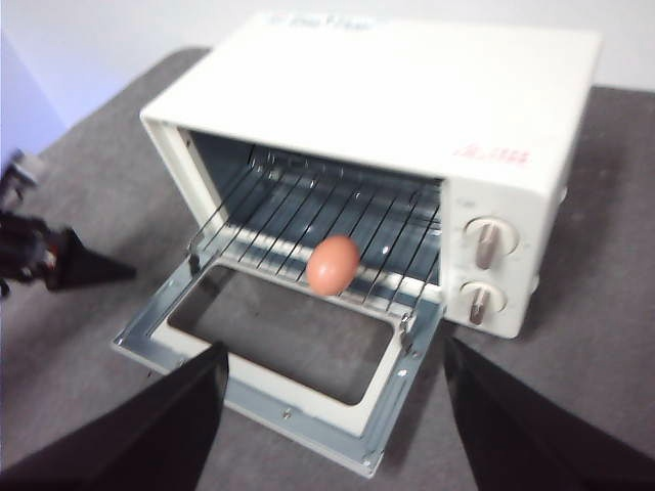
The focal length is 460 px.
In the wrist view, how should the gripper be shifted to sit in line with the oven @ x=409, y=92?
Right by 0.061 metres, up by 0.051 metres
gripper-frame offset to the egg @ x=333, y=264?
Left by 0.003 metres, down by 0.091 metres, forward by 0.267 metres
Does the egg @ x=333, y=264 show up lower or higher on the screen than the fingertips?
Higher
